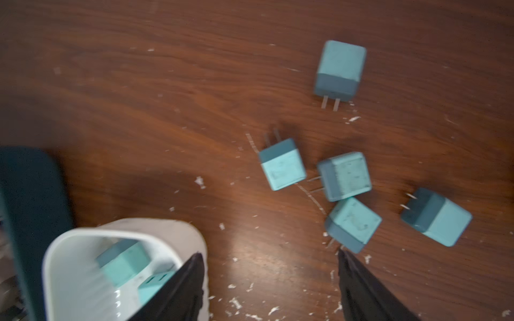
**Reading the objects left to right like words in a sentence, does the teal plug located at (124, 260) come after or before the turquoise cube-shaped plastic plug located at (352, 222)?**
before

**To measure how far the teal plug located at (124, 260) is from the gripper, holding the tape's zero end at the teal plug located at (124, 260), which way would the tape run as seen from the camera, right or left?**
right

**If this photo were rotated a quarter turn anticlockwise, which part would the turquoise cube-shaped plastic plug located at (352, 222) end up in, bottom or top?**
top

